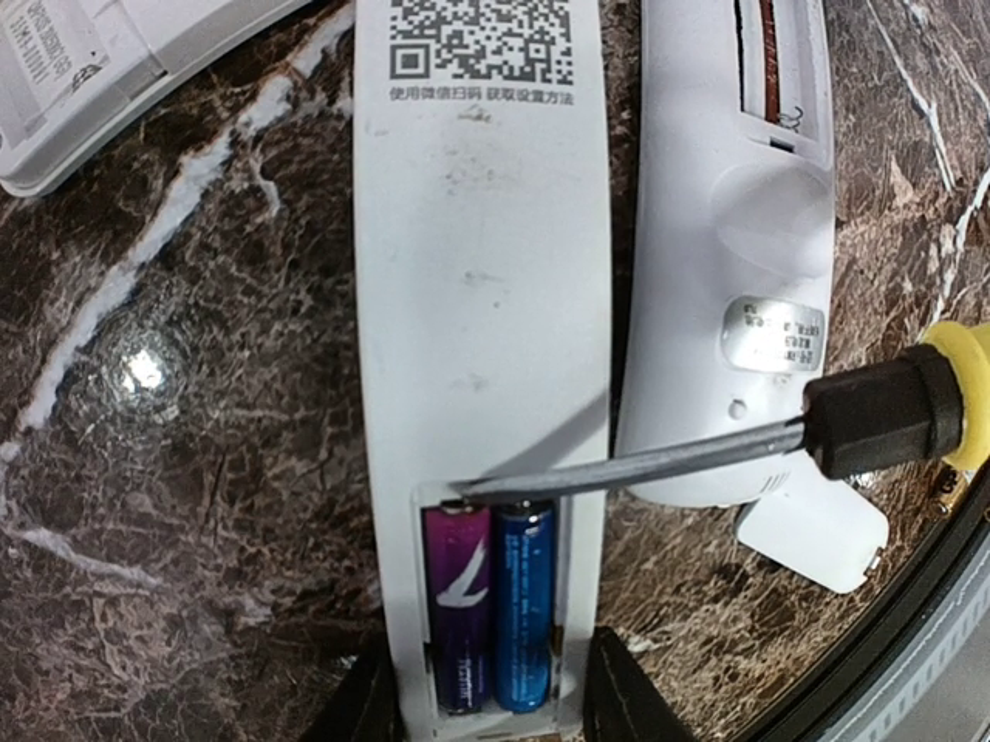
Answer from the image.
For the fingers to point straight at the QR-code remote, how much horizontal and vertical travel is needed? Answer: 0.8 centimetres left and 10.3 centimetres up
Determine the axial distance between the fingertips and the QR-code remote. Answer: roughly 1.2 centimetres
